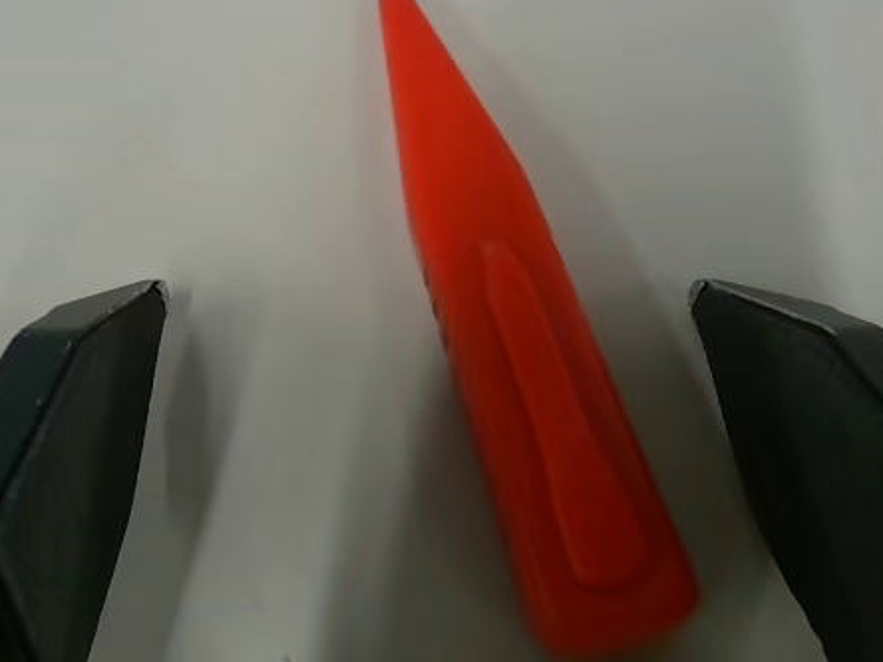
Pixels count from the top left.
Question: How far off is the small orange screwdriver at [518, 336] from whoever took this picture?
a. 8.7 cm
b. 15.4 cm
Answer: a.

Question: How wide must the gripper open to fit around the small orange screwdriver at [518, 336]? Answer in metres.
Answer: 0.017 m

